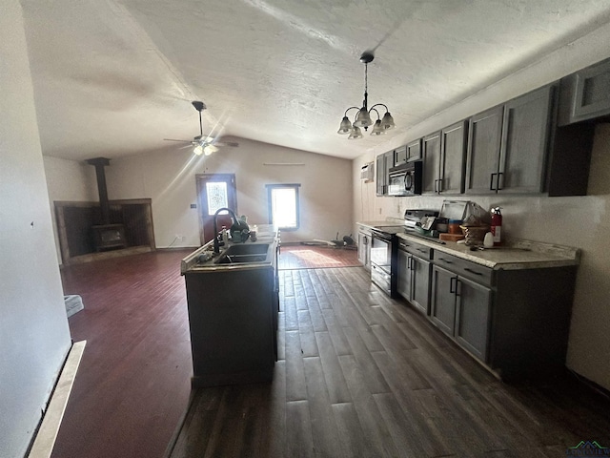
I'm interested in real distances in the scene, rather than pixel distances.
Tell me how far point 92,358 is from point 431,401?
2.76 m

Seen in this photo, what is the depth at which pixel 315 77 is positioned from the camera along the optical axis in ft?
8.52

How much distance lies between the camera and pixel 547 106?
161cm

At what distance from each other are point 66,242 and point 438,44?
24.1 ft

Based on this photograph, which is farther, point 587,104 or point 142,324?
point 142,324

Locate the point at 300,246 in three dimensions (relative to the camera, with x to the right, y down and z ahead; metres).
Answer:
(-0.12, 0.49, 6.80)

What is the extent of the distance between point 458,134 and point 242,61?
7.56ft

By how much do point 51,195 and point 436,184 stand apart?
286 inches

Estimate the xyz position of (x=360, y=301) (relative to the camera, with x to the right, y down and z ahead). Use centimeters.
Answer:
(73, 94, 320)

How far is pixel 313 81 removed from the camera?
2.69 metres

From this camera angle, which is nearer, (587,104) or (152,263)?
(587,104)

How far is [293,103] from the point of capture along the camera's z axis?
3.48m

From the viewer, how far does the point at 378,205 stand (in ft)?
16.8

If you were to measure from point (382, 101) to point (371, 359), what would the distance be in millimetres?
2771

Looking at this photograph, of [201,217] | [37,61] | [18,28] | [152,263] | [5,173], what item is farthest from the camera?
[201,217]

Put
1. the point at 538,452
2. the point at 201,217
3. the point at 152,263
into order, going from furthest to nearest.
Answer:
the point at 201,217, the point at 152,263, the point at 538,452

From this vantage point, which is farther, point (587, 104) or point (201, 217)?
point (201, 217)

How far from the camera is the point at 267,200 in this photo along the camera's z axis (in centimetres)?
684

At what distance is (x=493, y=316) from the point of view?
1756mm

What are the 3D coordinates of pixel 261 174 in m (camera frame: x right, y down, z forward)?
(-1.20, -1.51, 6.75)

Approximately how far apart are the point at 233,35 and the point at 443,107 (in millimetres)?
2445

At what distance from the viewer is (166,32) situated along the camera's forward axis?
86.2 inches

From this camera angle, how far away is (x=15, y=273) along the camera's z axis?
5.09ft
